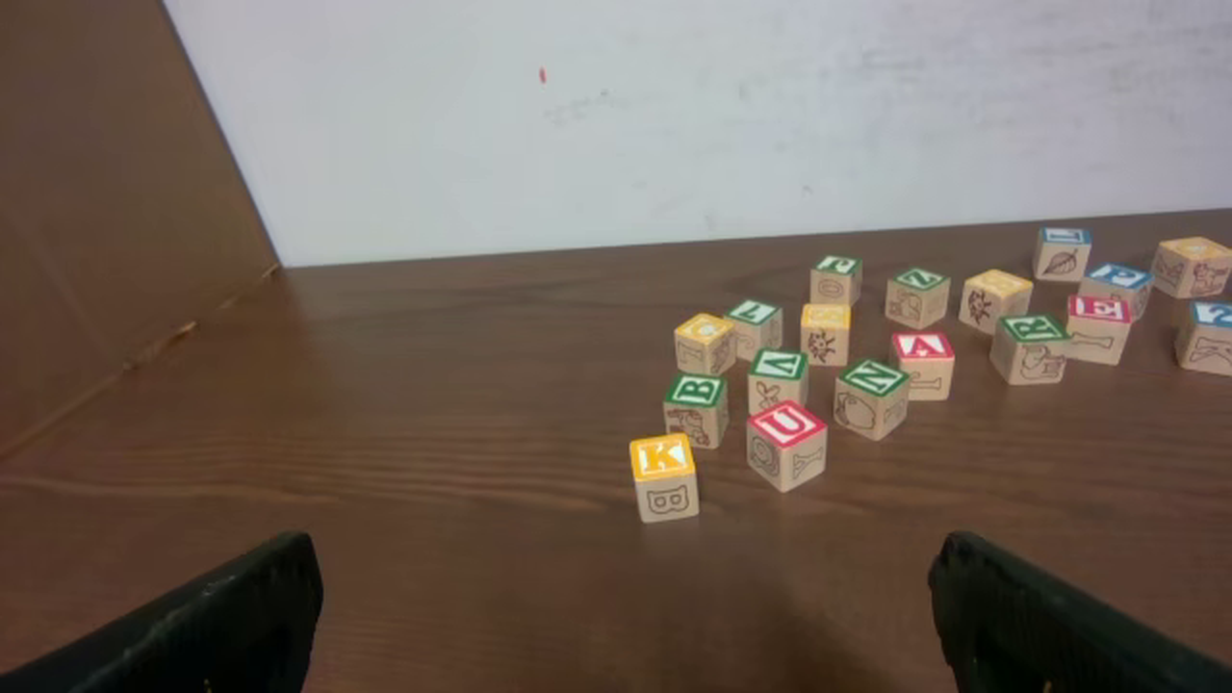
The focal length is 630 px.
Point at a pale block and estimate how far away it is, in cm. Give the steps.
Pixel: (1028, 337)
Edges: (1029, 316), (1029, 384)
Span in pixels = 384 - 316 = 68 px
True span: about 4.0 cm
Distance = focal length * true span / span in pixels = 630 * 4.0 / 68 = 37.1 cm
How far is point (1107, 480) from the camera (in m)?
0.298
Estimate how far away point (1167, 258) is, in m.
0.421
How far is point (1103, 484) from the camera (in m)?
0.297
